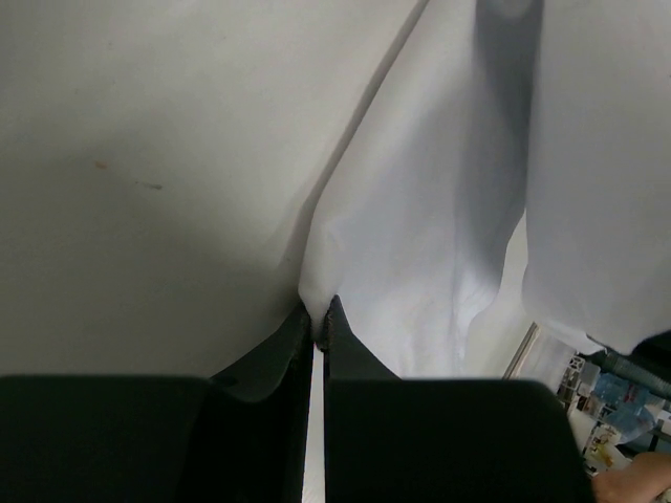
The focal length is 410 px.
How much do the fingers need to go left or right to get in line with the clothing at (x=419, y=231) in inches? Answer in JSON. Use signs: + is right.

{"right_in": 1.6}

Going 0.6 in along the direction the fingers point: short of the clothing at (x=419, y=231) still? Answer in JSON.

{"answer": true}

